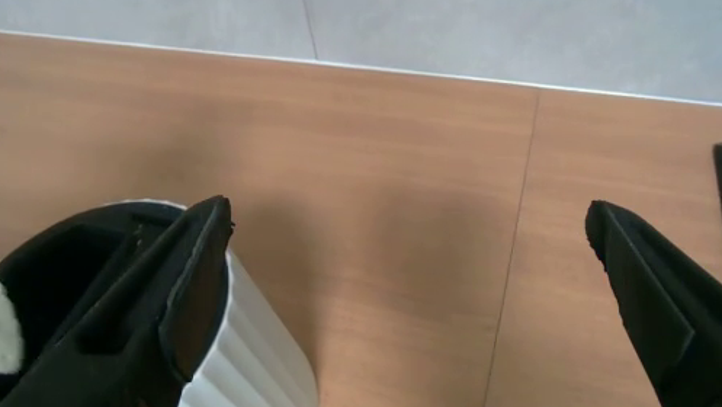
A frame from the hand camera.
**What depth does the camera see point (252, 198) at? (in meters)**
about 0.580 meters

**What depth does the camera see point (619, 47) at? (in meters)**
about 0.576 meters

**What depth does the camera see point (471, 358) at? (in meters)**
about 0.417 meters

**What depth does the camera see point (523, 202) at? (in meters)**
about 0.526 meters

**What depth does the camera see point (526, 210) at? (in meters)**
about 0.519 meters

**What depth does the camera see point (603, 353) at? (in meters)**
about 0.403 meters

